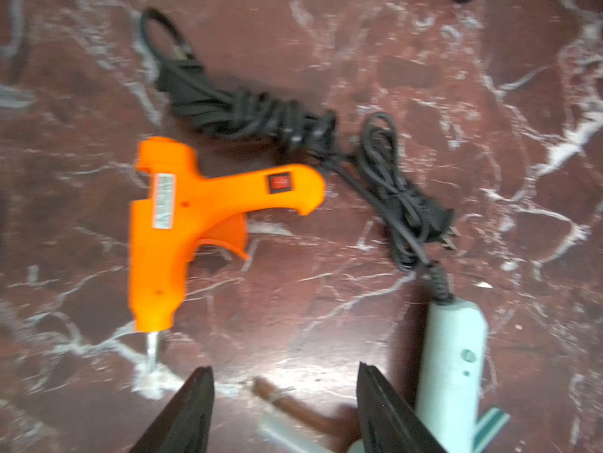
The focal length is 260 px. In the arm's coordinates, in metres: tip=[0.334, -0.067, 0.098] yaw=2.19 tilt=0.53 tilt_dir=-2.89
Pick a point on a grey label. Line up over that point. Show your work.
Grey label: at (164, 179)
Where the gripper would land: (259, 310)
Gap right in the image ≈ -0.055 m
Gap up in the image ≈ 0.077 m
Image right, in the arm's axes = (cos(yaw), sin(yaw)) = (cos(2.19), sin(2.19)) = (-0.580, 0.814)
Image up, in the arm's axes = (-sin(yaw), cos(yaw)) = (-0.814, -0.580)
Move = gap right × image right + gap up × image up = -0.055 × (-0.580, 0.814) + 0.077 × (-0.814, -0.580) = (-0.031, -0.089) m
New position = tip + move = (0.334, -0.067) + (-0.031, -0.089) = (0.303, -0.156) m
Length of the move = √((-0.031)² + (-0.089)²) = 0.094 m
Lined up before moving (within 0.02 m)? 0.094 ≥ 0.02, so no
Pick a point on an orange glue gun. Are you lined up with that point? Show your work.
Orange glue gun: at (190, 213)
Where the gripper would land: (259, 310)
Gap right in the image ≈ -0.041 m
Gap up in the image ≈ 0.059 m
Image right, in the arm's axes = (cos(yaw), sin(yaw)) = (cos(2.19), sin(2.19)) = (-0.580, 0.814)
Image up, in the arm's axes = (-sin(yaw), cos(yaw)) = (-0.814, -0.580)
Move = gap right × image right + gap up × image up = -0.041 × (-0.580, 0.814) + 0.059 × (-0.814, -0.580) = (-0.024, -0.068) m
New position = tip + move = (0.334, -0.067) + (-0.024, -0.068) = (0.310, -0.135) m
Length of the move = √((-0.024)² + (-0.068)²) = 0.072 m
Lined up (within 0.02 m)? 0.072 ≥ 0.02, so no
